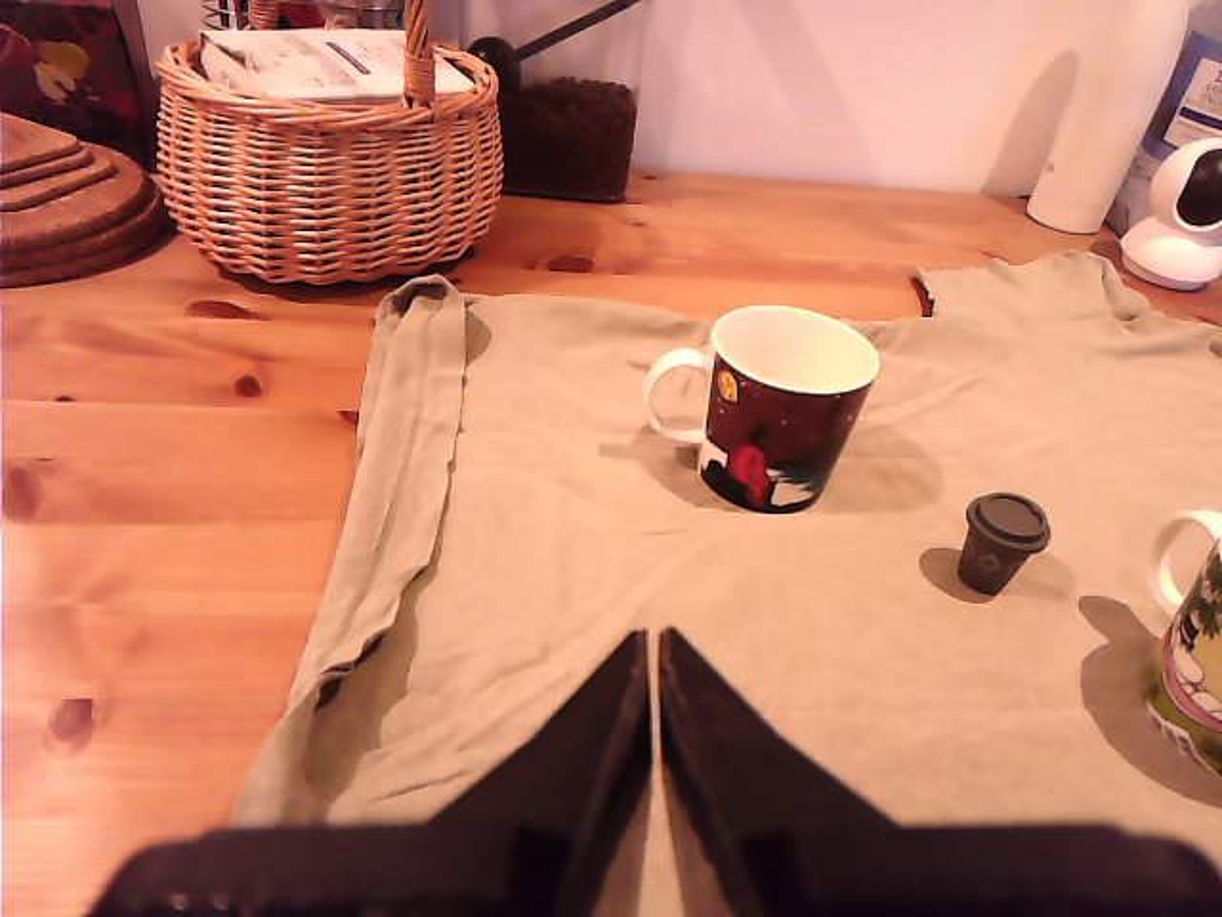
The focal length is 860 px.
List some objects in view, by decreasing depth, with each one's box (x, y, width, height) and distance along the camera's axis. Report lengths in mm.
1. white bottle: [1027, 0, 166, 233], 717 mm
2. white security camera: [1121, 139, 101, 151], 707 mm
3. newspaper: [200, 29, 274, 72], 532 mm
4. wicker basket: [158, 0, 344, 283], 496 mm
5. dark red mug: [643, 306, 237, 206], 444 mm
6. beige cloth: [237, 254, 985, 610], 411 mm
7. small black cup: [959, 493, 91, 101], 387 mm

